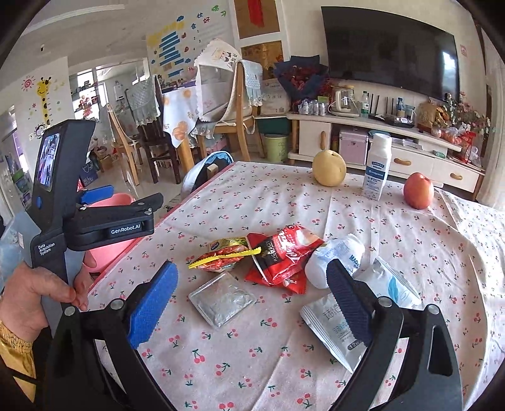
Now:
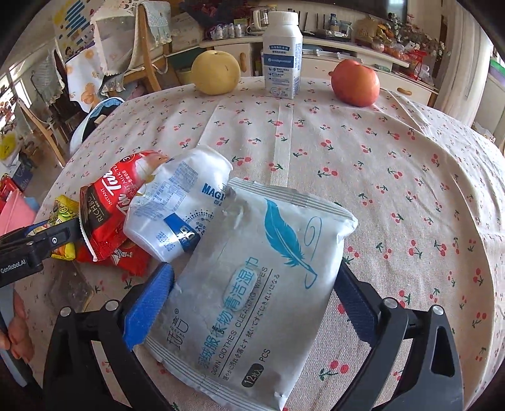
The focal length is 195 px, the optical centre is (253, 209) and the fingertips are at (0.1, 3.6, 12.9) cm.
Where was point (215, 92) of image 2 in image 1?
[327, 184]
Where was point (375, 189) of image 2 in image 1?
[420, 266]
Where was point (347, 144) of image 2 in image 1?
[409, 238]
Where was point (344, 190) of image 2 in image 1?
[405, 265]
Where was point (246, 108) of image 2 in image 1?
[351, 204]
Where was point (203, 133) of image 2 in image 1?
[328, 218]
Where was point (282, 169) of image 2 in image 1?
[375, 251]
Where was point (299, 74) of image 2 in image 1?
[385, 183]
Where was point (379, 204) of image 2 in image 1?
[421, 274]
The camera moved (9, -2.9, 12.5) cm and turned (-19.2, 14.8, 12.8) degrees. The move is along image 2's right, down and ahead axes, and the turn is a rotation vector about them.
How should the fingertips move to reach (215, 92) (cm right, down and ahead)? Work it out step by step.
Same point in image 1: (327, 184)
Lens distortion: too large to triangulate
Depth by eye ≈ 26.4 cm
Right of the camera ≈ -6.1 cm
Down from the camera ≈ -18.4 cm
From the fingertips = (right, down, depth) − fingertips = (-6.1, -18.4, 26.4) − (0.1, 3.6, 12.9) = (-6.2, -22.0, 13.5) cm
Between the fingers? no
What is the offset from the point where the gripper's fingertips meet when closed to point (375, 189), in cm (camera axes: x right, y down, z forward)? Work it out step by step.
Same point in image 1: (420, 266)
Lens distortion: too large to triangulate
Depth by eye ≈ 14.5 cm
Right of the camera ≈ 10.6 cm
Down from the camera ≈ -1.7 cm
From the fingertips = (right, down, depth) − fingertips = (10.6, -1.7, 14.5) − (0.1, 3.6, 12.9) = (10.5, -5.3, 1.6) cm
Between the fingers? no
